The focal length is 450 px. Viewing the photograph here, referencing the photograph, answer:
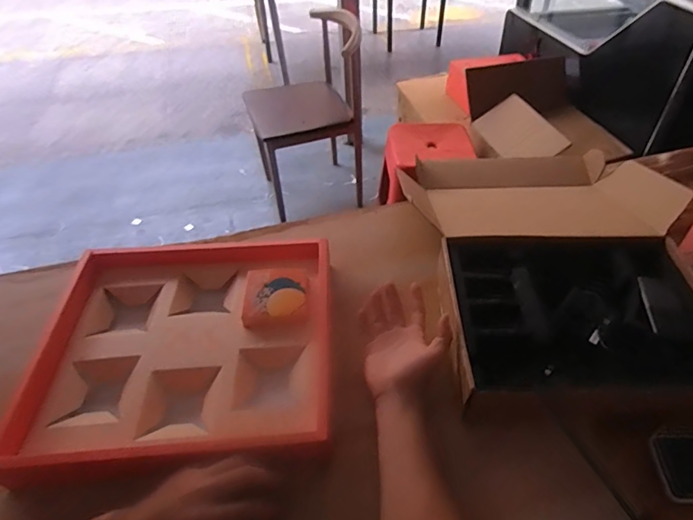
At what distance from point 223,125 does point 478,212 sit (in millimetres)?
2068

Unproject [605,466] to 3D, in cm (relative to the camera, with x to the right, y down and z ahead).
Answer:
(30.9, 24.6, 51.0)

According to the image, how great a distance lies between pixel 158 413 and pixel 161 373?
4.8 centimetres

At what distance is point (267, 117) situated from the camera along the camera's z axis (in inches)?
73.18

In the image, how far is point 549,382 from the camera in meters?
0.528

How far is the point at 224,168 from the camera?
7.829 feet

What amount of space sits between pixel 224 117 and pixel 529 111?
181.4 cm

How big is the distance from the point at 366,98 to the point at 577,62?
131.7 cm

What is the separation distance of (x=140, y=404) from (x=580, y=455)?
539mm

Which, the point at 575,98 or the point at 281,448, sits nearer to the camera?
the point at 281,448

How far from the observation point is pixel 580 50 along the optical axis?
1749 mm

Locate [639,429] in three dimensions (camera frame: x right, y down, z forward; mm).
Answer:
(365, 212, 529)

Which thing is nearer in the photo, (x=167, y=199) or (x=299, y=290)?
(x=299, y=290)

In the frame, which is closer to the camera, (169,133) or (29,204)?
(29,204)

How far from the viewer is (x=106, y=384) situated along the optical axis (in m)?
0.625

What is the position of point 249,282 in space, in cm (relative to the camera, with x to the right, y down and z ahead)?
(-13.9, 3.3, 68.4)

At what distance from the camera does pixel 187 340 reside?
0.633 meters

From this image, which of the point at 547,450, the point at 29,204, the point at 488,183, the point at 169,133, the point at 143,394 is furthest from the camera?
the point at 169,133

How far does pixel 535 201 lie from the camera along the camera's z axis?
37.29 inches

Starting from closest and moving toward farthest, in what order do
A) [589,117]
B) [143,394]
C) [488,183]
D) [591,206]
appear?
1. [143,394]
2. [591,206]
3. [488,183]
4. [589,117]

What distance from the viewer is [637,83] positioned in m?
1.776

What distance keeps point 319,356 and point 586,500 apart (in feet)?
1.147

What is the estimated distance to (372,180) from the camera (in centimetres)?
220.7
